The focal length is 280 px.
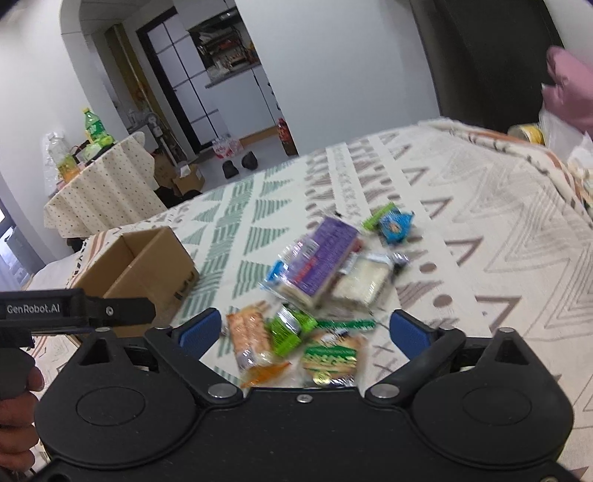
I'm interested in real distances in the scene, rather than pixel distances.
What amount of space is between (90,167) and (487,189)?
1152 millimetres

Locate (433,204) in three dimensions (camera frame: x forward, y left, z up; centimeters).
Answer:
(32.7, -16.6, 5.0)

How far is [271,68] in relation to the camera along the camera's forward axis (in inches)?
48.67

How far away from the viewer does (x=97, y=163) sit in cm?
78.6

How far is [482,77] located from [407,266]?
45.2 cm

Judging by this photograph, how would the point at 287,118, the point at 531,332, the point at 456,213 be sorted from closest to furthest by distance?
the point at 531,332 < the point at 456,213 < the point at 287,118

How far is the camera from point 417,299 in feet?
0.781

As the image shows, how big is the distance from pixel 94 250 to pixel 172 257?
65.5cm

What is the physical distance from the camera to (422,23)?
0.428m

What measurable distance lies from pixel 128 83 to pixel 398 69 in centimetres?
311.2

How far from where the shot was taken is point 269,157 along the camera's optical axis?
7.000ft

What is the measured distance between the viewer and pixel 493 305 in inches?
7.68

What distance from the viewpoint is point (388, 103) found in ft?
4.389

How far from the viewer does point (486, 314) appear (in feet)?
0.631

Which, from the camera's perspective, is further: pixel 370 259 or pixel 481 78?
pixel 481 78

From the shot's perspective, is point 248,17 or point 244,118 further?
point 244,118

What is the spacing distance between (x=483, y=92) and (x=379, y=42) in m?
1.013

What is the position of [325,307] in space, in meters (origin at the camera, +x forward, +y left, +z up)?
(0.270, -0.021, -0.064)

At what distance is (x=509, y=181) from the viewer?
252mm

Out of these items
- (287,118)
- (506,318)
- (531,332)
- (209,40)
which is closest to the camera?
(531,332)

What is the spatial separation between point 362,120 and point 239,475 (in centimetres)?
159.9

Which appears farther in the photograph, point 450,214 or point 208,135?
point 208,135

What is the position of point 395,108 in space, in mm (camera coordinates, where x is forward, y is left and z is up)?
(1353, -506, 749)
